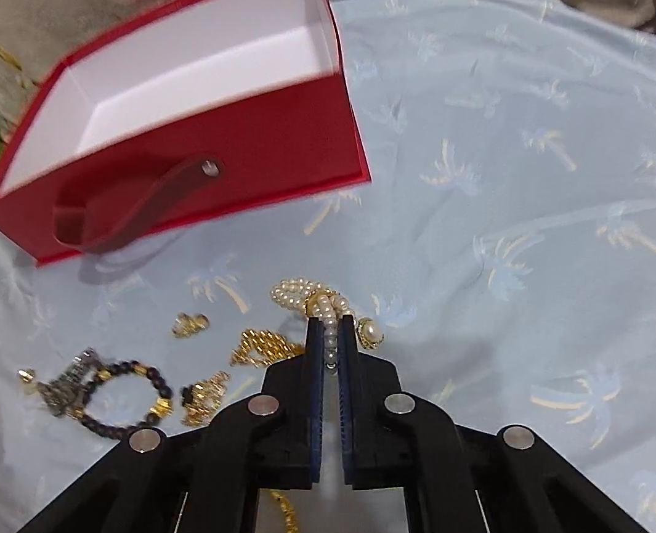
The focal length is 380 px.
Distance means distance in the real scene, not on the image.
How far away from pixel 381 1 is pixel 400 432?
453 millimetres

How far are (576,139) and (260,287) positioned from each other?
0.865 feet

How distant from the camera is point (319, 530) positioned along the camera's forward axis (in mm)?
140

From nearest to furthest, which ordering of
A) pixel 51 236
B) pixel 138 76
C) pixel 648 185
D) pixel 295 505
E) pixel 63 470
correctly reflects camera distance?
pixel 295 505
pixel 63 470
pixel 648 185
pixel 51 236
pixel 138 76

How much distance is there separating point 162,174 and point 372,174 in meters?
0.145

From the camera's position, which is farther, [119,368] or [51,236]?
[51,236]

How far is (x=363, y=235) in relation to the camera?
0.770 ft

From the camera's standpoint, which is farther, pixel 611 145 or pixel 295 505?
pixel 611 145

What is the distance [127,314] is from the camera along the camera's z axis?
0.777 feet

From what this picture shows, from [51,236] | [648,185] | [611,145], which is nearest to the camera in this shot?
[648,185]

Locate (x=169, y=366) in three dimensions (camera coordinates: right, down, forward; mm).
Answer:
(-93, 60, 207)

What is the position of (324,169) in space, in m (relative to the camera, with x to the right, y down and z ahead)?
(-0.002, -0.064, 0.249)

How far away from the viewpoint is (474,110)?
0.936 ft

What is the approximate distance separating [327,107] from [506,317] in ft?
0.491

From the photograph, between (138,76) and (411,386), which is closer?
(411,386)

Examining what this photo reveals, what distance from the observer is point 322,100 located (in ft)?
0.644

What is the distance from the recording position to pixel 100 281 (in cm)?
26.1

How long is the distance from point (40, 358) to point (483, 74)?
453 millimetres

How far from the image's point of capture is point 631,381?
141mm

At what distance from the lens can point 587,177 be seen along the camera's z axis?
0.727 feet

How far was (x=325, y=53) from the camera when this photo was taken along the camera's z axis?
33.9 centimetres

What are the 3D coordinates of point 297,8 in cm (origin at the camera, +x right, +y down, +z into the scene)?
(-3.4, -28.1, 34.9)

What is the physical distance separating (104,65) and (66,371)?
1.189 feet
